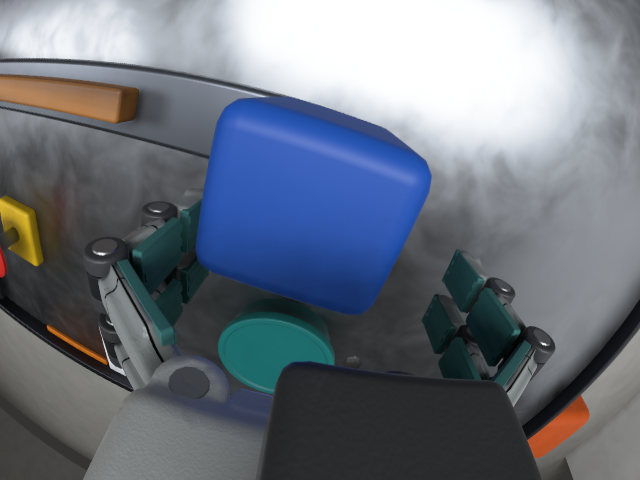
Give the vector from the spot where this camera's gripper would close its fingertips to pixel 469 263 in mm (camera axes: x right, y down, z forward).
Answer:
(66, 0, -19)

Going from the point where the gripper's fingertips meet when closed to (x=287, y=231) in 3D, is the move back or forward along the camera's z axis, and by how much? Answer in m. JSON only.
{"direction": "back", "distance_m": 0.070}

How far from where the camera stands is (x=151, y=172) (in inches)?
8.46

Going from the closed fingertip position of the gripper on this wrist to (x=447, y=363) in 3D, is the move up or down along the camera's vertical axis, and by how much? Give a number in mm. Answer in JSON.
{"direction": "down", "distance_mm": 46}

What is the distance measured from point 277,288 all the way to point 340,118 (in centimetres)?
5.6

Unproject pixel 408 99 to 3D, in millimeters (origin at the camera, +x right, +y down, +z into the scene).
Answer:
(58, -92, 180)

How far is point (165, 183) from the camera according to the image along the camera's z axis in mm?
219

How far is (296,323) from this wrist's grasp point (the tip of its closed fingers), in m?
0.098

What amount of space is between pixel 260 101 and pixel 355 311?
66 millimetres

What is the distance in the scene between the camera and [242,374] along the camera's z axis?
26.4 cm

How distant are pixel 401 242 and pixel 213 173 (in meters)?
0.053

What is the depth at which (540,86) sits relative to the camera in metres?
0.161

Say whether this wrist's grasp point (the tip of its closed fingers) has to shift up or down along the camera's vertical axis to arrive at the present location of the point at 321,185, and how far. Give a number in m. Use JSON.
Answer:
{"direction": "up", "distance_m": 0.025}

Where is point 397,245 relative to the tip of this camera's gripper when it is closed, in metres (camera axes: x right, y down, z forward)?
(0.016, -0.010, -0.069)

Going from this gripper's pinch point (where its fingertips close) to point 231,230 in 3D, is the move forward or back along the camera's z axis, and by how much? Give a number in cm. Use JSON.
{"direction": "back", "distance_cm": 6.9}

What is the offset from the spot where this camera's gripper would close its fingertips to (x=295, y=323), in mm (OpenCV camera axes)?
(-23, 53, 78)

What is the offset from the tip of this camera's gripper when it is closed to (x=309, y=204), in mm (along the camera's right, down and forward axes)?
(-7, -20, -74)

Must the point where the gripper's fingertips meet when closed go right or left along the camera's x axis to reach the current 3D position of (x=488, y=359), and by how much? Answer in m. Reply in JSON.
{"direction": "right", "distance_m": 0.059}

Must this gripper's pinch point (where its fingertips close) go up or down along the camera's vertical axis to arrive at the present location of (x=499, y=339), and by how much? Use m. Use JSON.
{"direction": "down", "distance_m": 0.025}

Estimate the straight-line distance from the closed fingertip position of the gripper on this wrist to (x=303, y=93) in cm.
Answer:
11.4
